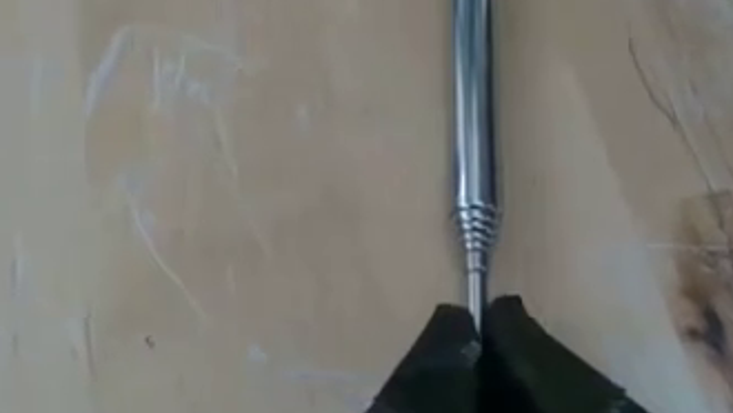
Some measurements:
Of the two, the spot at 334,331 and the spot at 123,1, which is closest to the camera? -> the spot at 334,331
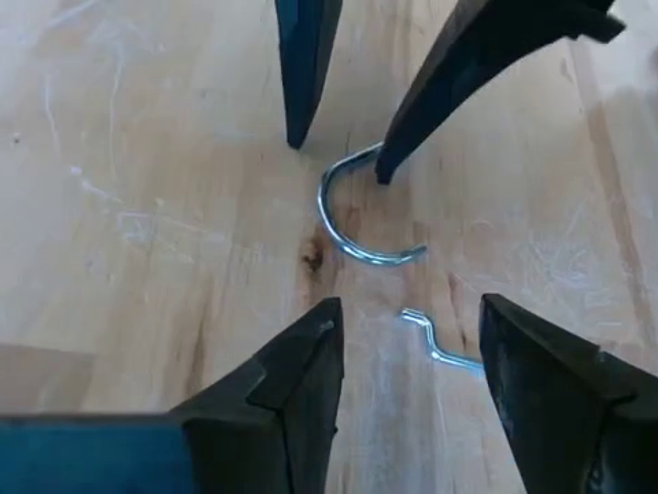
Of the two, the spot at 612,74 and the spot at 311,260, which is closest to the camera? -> the spot at 311,260
